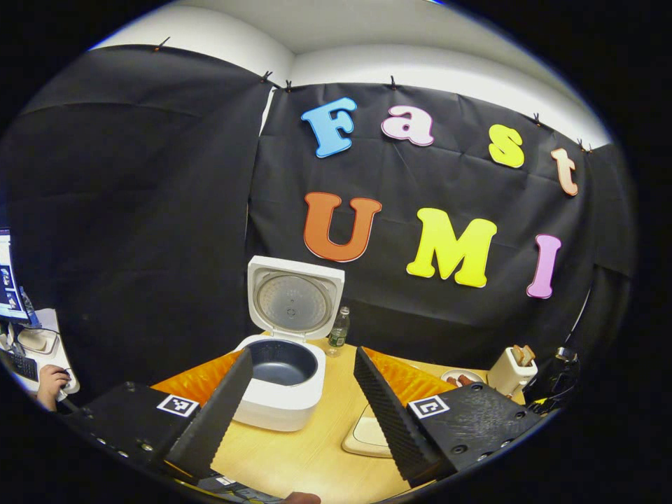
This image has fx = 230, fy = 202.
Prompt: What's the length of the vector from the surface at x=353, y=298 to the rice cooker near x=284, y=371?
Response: The Euclidean distance from the surface at x=353, y=298 to the rice cooker near x=284, y=371 measures 42.3 centimeters.

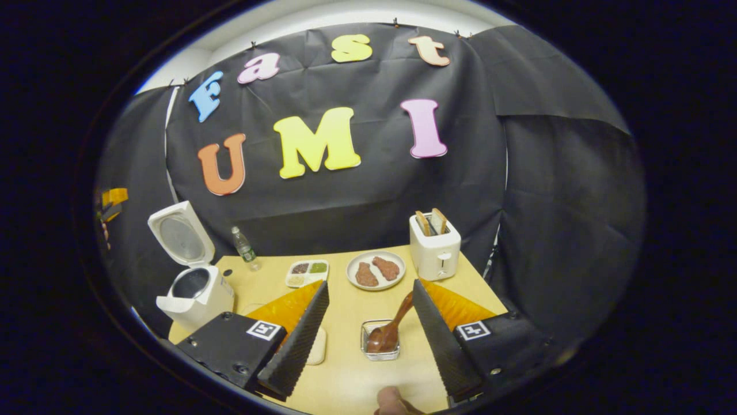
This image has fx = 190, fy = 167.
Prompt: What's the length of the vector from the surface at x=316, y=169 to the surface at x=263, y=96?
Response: The Euclidean distance from the surface at x=316, y=169 to the surface at x=263, y=96 measures 50.5 centimeters.

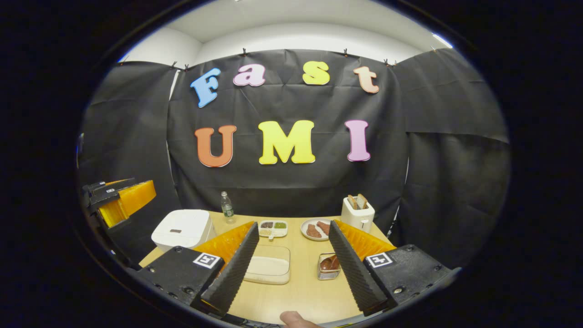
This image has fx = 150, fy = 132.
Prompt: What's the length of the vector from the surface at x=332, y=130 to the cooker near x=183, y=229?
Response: The Euclidean distance from the surface at x=332, y=130 to the cooker near x=183, y=229 measures 103.8 centimeters.

